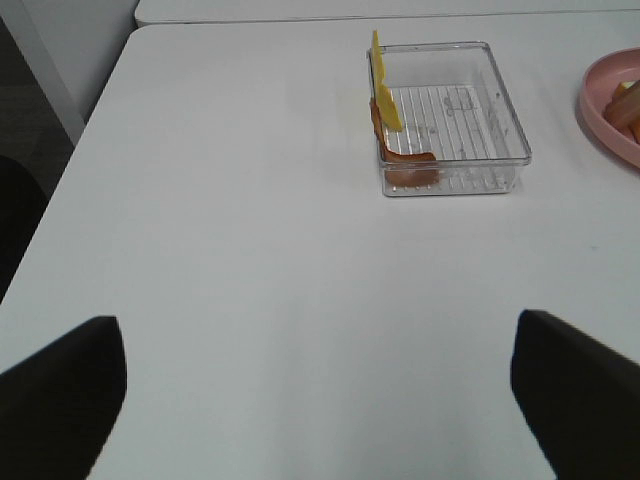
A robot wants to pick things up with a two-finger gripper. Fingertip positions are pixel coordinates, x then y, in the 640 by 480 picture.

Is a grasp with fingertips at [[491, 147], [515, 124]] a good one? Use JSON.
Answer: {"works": false, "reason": "off_balance"}

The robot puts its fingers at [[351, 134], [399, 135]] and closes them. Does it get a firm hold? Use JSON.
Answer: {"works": true}

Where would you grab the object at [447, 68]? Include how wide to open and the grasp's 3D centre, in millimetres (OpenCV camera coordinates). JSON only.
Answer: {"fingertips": [[470, 105], [530, 140]], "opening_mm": 74, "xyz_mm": [184, -97, 503]}

